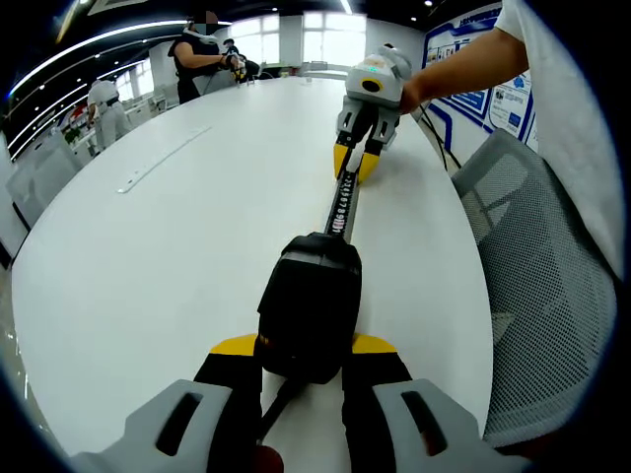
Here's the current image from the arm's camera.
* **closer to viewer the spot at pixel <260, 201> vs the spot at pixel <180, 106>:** the spot at pixel <260, 201>
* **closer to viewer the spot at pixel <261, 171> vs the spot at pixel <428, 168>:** the spot at pixel <261, 171>
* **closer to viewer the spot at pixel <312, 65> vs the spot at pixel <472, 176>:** the spot at pixel <472, 176>
